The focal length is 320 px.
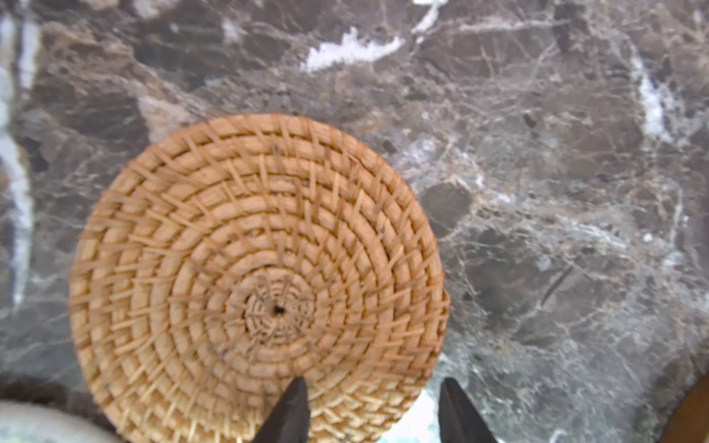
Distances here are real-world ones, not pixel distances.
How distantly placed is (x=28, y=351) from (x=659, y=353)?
8.12 inches

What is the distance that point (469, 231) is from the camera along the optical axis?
0.100 metres

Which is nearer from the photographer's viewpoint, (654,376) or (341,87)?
(341,87)

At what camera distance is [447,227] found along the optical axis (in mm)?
99

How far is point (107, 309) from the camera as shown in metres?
0.089

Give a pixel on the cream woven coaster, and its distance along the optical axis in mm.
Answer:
(262, 300), 94 mm

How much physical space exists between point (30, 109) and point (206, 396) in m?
0.084

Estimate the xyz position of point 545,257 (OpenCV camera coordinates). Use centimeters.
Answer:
(6.5, 1.1, 10.4)

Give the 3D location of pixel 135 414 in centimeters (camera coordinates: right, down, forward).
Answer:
(-6.0, 5.0, 9.3)

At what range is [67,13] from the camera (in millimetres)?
82

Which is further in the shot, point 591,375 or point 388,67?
point 591,375

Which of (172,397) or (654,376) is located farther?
(654,376)

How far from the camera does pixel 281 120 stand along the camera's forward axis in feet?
0.280

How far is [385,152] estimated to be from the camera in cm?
9.4

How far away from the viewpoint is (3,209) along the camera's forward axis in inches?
3.44

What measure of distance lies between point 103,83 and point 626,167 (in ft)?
0.520

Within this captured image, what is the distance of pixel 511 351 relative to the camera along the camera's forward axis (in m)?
0.108
